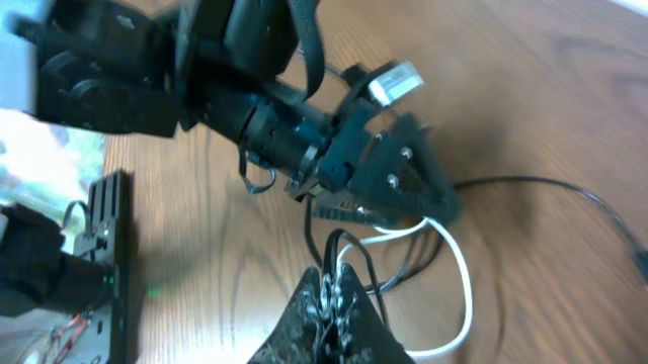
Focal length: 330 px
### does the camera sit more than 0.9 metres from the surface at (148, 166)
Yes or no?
No.

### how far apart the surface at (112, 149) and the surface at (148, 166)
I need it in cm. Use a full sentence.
distance from the surface at (112, 149) to the surface at (148, 166) is roughly 12.5 centimetres

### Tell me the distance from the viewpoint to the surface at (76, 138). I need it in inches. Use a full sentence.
From the lens, the surface at (76, 138) is about 34.2 inches away.

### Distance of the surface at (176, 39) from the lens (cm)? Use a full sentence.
The surface at (176, 39) lies at roughly 19.6 centimetres from the camera.

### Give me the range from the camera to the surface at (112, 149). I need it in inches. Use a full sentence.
Along the camera's viewing axis, the surface at (112, 149) is 24.1 inches out.

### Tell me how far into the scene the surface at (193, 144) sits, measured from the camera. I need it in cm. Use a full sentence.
The surface at (193, 144) is at a depth of 54.0 centimetres.

